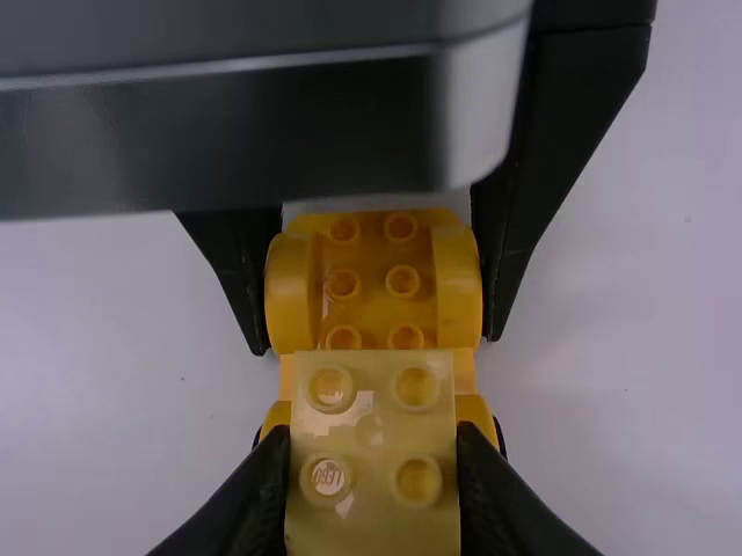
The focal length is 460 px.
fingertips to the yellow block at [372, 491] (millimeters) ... 12
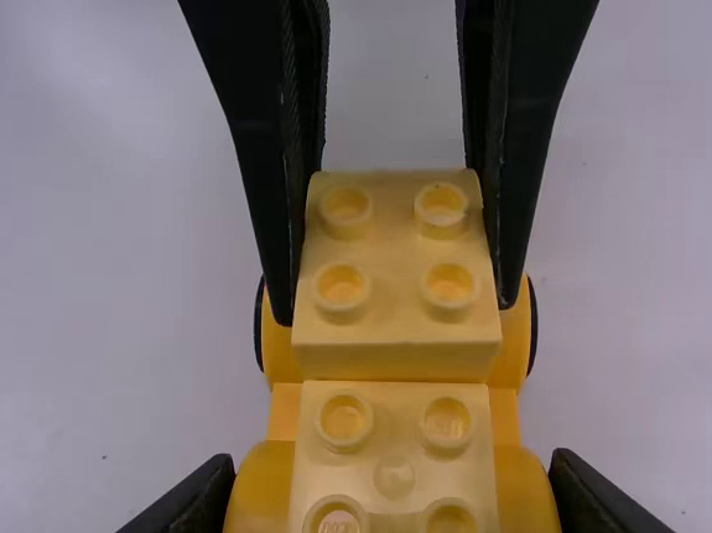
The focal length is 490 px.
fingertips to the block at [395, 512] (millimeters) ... 23
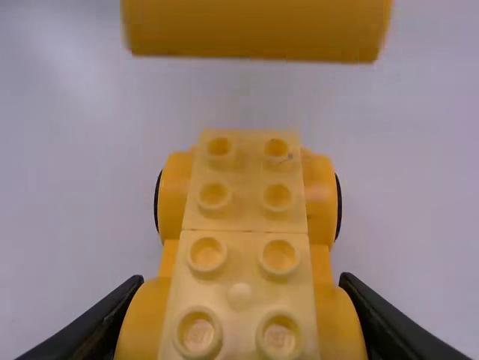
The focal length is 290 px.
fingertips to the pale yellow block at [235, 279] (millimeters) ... 31
